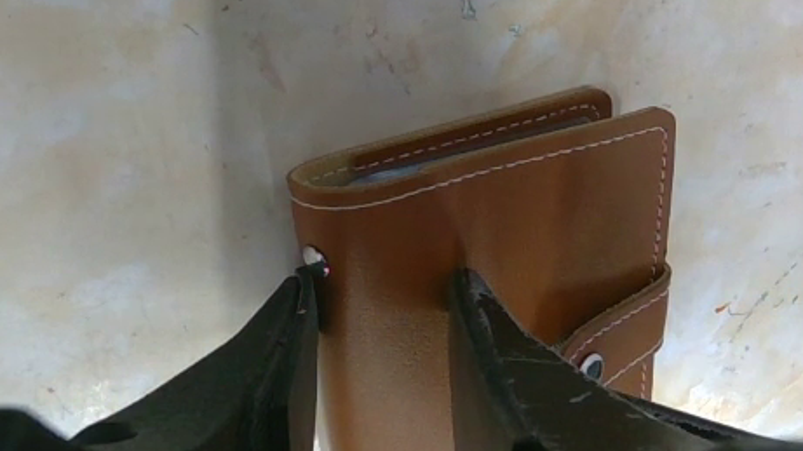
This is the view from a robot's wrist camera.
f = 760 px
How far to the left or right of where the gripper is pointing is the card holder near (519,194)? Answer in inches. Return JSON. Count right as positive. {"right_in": 1}
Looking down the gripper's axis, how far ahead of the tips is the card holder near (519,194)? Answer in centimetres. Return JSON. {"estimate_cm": 1}
